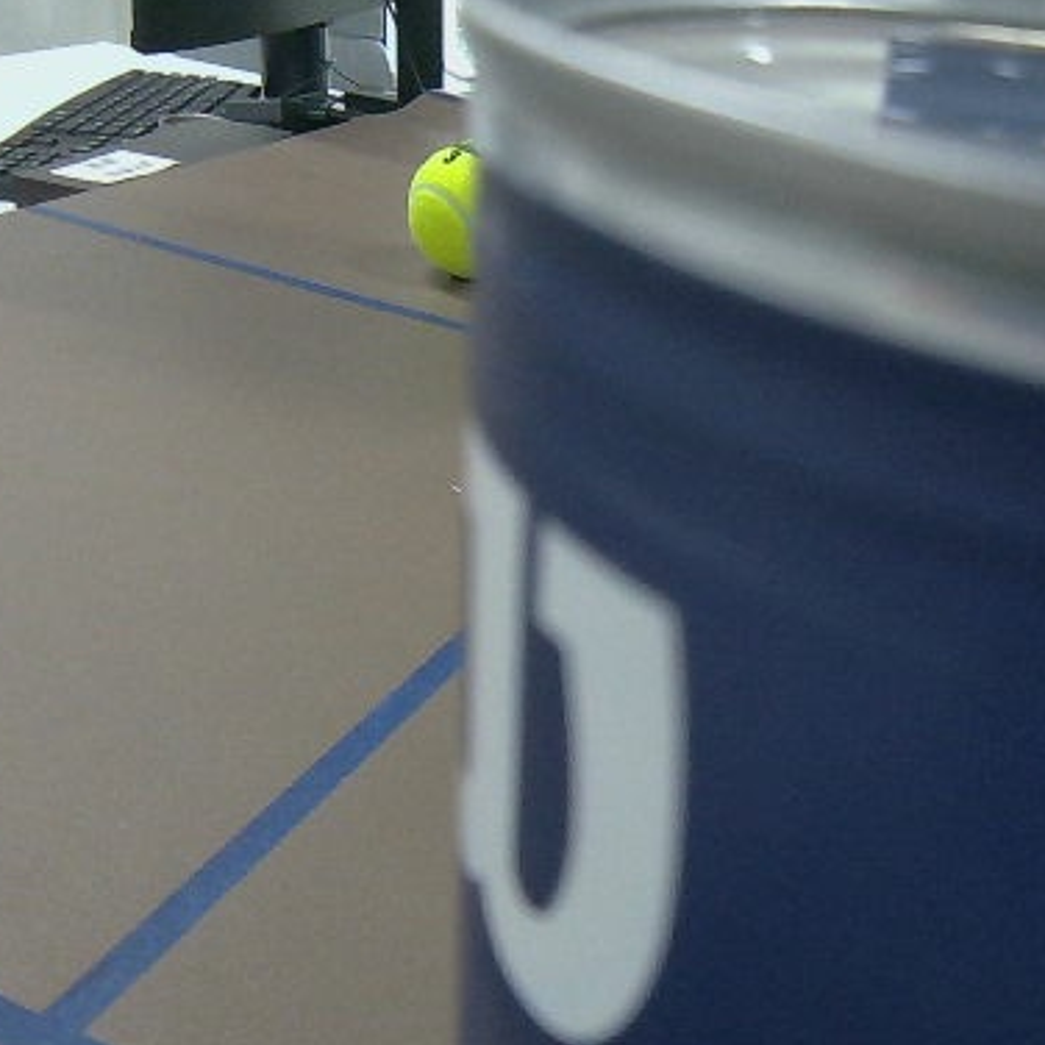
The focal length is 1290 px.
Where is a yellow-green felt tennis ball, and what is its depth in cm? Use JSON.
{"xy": [443, 187], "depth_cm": 62.5}
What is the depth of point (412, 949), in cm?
28.4
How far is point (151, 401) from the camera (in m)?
0.50
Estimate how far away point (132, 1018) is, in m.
0.26
